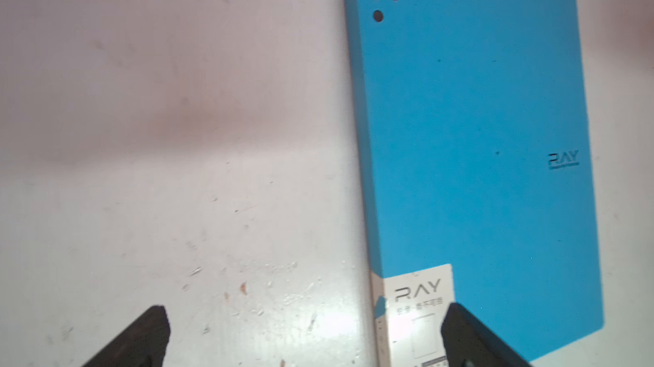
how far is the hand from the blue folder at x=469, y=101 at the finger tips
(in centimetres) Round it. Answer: ~21 centimetres.
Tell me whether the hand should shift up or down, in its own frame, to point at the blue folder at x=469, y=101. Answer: Up.
